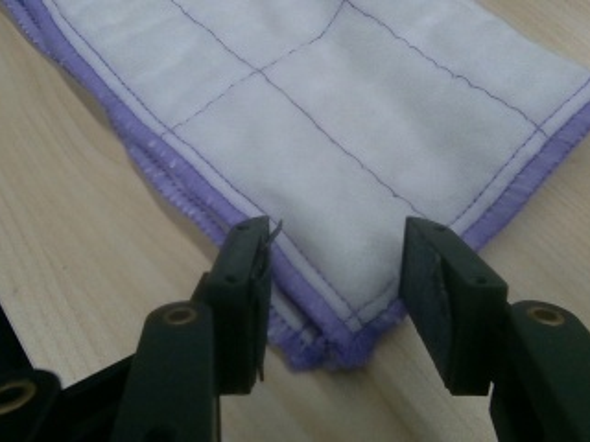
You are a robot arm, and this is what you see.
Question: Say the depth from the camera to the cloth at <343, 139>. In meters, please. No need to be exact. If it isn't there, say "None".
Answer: ~0.14 m.

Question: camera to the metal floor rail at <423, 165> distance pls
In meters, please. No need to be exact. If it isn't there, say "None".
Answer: None

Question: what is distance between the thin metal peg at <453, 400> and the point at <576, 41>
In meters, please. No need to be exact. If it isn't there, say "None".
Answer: None

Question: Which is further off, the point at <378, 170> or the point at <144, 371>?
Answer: The point at <378, 170>.

